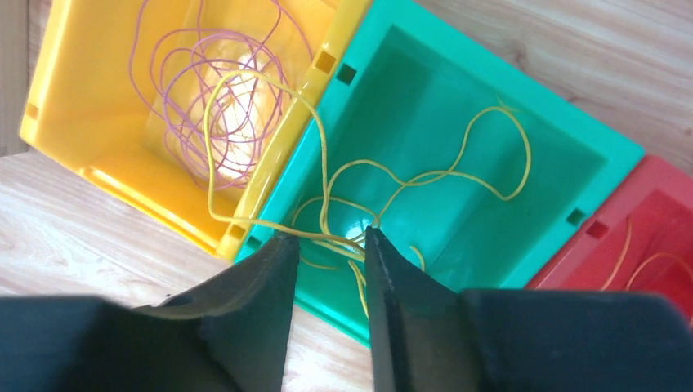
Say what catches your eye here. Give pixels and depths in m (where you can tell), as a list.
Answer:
- green bin [425, 98]: 0.210 m
- red bin [654, 212]: 0.207 m
- long yellow cable [458, 167]
- yellow bin [49, 56]: 0.155 m

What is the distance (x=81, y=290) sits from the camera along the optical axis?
298mm

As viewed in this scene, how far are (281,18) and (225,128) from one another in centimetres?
7.8

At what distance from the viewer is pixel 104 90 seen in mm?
188

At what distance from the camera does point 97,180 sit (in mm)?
213

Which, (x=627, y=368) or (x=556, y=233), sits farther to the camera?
(x=556, y=233)

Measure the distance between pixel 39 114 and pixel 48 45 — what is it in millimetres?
33

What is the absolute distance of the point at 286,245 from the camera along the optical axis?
12.6 centimetres

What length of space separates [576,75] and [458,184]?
0.089 meters

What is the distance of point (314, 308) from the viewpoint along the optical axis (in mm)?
215

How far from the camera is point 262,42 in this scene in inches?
8.33

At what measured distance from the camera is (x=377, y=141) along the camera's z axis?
22.1cm

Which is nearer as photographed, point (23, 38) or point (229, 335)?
point (229, 335)

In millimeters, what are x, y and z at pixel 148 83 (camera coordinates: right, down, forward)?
(-121, -69, 217)

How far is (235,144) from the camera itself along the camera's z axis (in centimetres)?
23.5

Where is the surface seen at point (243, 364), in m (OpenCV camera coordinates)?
(-0.022, 0.037, 0.076)

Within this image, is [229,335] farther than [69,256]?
No

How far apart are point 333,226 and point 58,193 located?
219 mm
